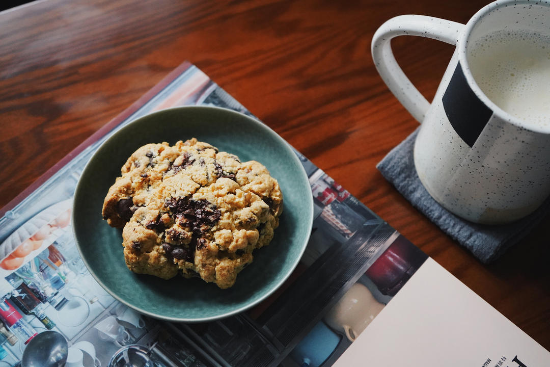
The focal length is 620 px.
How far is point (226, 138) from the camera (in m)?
0.334
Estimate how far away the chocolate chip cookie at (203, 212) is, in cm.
31.2
